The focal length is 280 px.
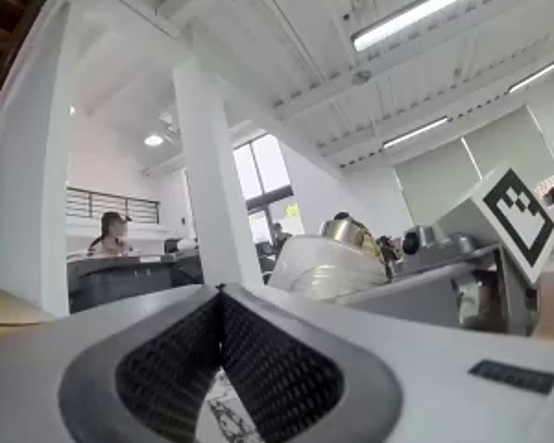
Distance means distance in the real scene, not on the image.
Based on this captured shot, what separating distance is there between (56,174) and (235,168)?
1.019 m

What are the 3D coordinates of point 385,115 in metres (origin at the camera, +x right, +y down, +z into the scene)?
(1.801, -1.617, 4.261)

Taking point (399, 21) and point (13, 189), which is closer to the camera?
point (13, 189)

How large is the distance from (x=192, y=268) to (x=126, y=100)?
252.8 cm

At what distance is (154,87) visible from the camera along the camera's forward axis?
2.831 m

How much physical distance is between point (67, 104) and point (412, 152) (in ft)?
20.600

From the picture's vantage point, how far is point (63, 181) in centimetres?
86.0

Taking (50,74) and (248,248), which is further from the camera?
(248,248)

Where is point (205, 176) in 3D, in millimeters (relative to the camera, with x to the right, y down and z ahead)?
(-402, -250, 1545)

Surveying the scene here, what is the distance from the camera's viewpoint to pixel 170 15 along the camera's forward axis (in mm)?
1343

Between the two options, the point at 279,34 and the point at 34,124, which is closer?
the point at 34,124

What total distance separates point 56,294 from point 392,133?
193.91 inches

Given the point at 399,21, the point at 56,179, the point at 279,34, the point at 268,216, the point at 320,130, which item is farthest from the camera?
the point at 268,216

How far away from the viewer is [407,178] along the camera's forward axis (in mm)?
5957

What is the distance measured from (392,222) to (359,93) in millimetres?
3318

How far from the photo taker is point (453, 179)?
558.4 cm

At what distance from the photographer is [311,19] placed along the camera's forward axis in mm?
1942

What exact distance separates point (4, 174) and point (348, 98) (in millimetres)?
3680

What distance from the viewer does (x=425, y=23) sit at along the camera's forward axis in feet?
7.545

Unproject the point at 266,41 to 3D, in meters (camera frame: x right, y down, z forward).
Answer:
(-0.034, -1.527, 2.066)

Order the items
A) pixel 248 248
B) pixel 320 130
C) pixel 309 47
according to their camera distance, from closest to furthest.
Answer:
1. pixel 248 248
2. pixel 309 47
3. pixel 320 130

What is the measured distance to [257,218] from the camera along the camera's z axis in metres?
5.865

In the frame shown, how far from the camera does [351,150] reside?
4.915 metres
